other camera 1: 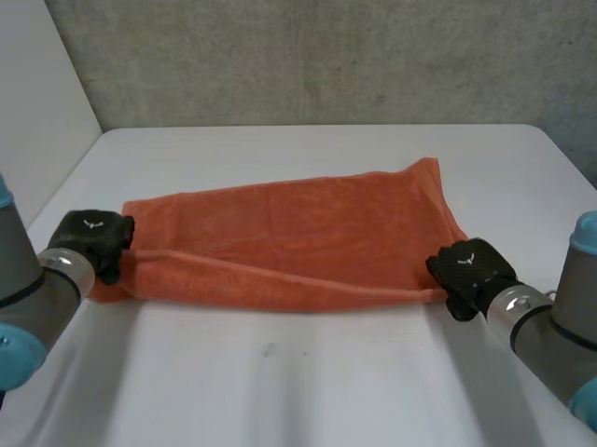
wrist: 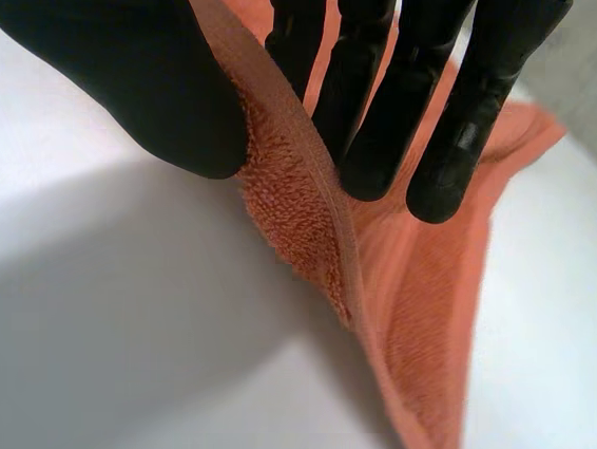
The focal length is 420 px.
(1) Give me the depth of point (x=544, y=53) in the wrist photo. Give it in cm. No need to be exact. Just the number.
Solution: 57
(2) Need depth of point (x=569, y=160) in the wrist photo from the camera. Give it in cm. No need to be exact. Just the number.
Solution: 52
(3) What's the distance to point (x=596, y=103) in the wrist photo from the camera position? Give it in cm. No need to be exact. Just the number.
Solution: 55
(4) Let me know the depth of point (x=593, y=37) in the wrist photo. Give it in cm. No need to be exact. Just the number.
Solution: 53
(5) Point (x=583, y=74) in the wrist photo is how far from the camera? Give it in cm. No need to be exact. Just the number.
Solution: 55
